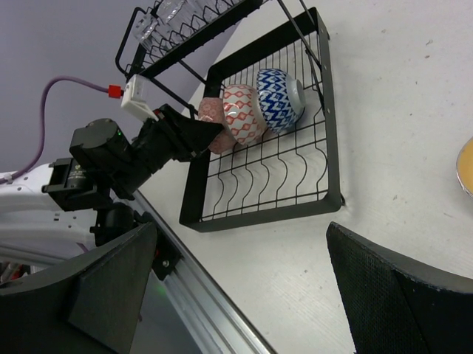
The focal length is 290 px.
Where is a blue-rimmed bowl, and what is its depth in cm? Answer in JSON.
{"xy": [281, 99], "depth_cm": 45.3}
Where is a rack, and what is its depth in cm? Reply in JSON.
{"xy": [281, 177], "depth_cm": 49.7}
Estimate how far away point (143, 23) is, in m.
0.482
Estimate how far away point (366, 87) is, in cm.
46.9
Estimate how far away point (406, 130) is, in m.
0.401
